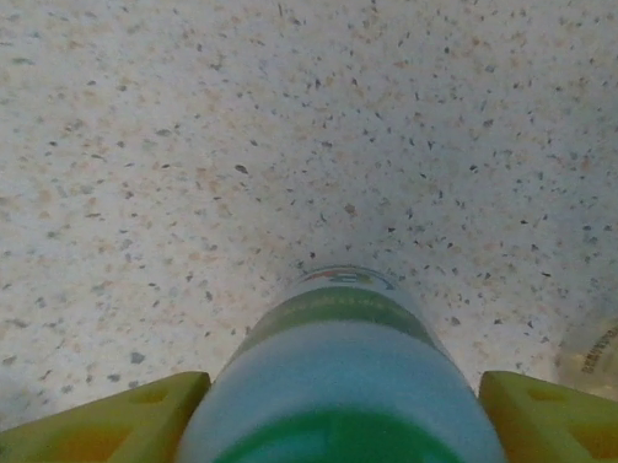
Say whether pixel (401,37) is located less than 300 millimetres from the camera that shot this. Yes.
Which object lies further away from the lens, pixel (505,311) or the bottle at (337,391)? Pixel (505,311).
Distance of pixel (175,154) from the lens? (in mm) Approximately 165 millimetres.
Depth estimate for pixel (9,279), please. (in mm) Approximately 158 millimetres.
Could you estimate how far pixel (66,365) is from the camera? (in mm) Approximately 157 millimetres.
